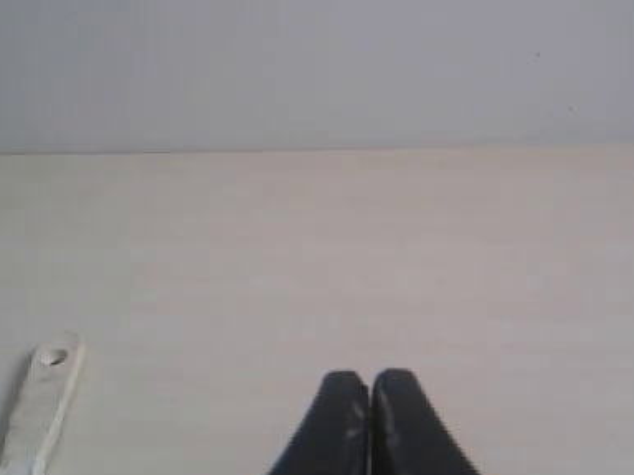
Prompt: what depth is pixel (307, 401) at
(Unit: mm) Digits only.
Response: 422

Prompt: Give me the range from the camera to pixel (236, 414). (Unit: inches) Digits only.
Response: 16.4

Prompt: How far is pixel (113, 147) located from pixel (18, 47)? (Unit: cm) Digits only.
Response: 10.9

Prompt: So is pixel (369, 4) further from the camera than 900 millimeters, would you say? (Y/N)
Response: N

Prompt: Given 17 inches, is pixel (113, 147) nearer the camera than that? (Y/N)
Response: N

